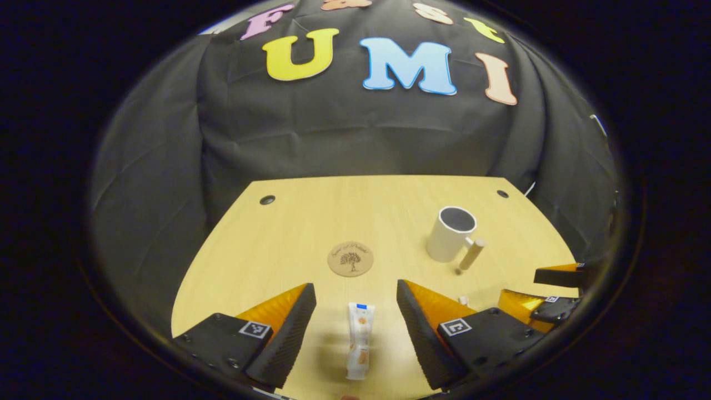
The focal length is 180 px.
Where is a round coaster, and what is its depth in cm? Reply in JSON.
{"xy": [351, 254], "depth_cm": 36.5}
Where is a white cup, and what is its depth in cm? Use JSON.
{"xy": [455, 224], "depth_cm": 33.3}
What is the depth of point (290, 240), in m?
0.41
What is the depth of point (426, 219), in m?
0.45
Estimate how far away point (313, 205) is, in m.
0.54
